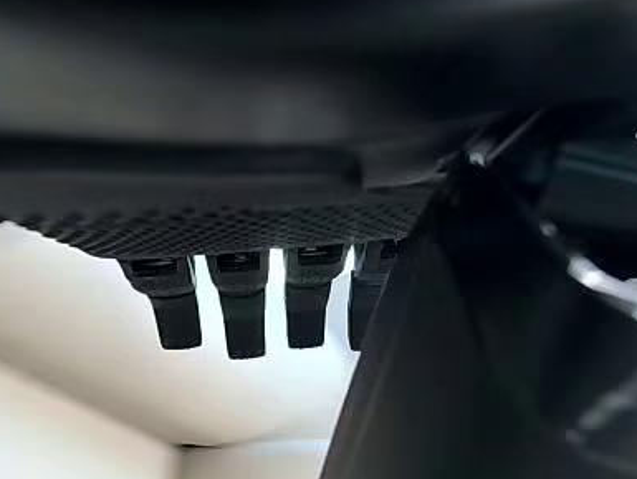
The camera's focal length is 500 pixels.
1. Give the depth of pixel (378, 441) relative to the camera. Use centimeters. Return JSON.
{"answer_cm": 7.1}
2. Okay, pixel (14, 88) versus pixel (369, 226): which one's closer to the camera? Return JSON.
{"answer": "pixel (14, 88)"}
3. Let me check the distance from pixel (409, 413) to pixel (369, 226). Use centimeters. Return JSON.
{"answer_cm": 3.1}
4. In the actual world, pixel (416, 269) is how far from pixel (378, 441)? Use centimeters. Return JSON.
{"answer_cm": 2.6}
5. Guess how far pixel (166, 91) is from the lens. Use centimeters. Return JSON.
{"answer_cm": 5.5}
6. What's the straight distance from pixel (166, 91) over to pixel (14, 88)? Use centimeters. Return JSON.
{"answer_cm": 1.6}
7. Depth estimate for pixel (416, 269), please. Use centimeters. Return JSON.
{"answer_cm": 6.9}
